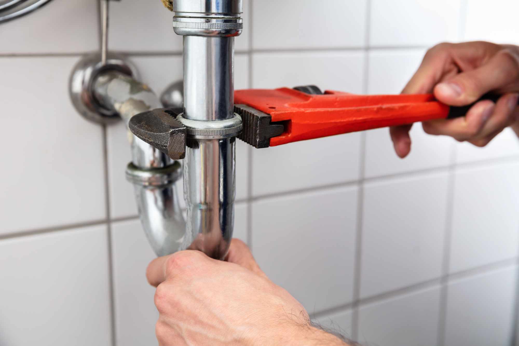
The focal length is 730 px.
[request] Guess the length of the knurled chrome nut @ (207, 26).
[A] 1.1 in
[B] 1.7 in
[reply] [B]
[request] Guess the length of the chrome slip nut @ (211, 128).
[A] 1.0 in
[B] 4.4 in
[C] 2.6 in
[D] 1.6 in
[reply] [D]
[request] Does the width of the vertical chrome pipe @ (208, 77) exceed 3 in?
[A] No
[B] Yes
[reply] [A]
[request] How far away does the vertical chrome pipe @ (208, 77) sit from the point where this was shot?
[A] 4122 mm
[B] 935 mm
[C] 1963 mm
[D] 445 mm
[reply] [D]
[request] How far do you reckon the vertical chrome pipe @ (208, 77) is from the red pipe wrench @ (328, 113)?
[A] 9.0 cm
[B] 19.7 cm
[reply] [A]
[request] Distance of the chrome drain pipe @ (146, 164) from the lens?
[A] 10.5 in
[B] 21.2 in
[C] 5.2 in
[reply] [B]
